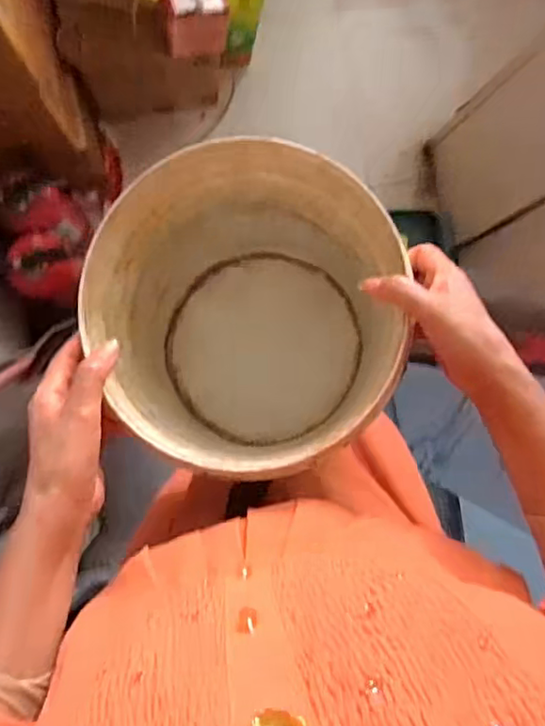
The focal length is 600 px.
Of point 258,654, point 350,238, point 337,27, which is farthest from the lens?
point 337,27

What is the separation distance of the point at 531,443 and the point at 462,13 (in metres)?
1.434

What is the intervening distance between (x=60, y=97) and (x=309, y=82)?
0.910 metres

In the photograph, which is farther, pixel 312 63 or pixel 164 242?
pixel 312 63

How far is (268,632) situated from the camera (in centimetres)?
27.9

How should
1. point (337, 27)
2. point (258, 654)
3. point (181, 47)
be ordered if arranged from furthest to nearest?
point (337, 27) → point (181, 47) → point (258, 654)

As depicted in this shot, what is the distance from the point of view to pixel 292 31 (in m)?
1.783

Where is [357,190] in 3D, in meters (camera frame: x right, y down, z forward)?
(0.063, -0.129, 0.440)

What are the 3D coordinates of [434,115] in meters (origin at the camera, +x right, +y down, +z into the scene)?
(0.443, -0.678, 1.605)

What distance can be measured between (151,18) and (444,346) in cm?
99.1

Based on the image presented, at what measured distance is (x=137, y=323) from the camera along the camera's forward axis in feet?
1.842

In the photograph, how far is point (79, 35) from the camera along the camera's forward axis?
1.216 metres

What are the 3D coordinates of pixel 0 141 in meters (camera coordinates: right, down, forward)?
(-0.490, -0.400, 1.082)

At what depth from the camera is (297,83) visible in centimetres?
184.0

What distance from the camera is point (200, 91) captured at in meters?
1.385

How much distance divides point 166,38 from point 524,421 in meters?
1.043

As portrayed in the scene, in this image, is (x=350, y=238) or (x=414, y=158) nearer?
(x=350, y=238)

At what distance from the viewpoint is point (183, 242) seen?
572mm

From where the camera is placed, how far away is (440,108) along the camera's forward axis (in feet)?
5.204

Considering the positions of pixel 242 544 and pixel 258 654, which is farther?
pixel 242 544

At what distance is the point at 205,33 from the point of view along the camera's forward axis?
1.097 meters

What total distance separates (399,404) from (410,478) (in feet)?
2.244

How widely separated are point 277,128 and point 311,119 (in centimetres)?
12.3
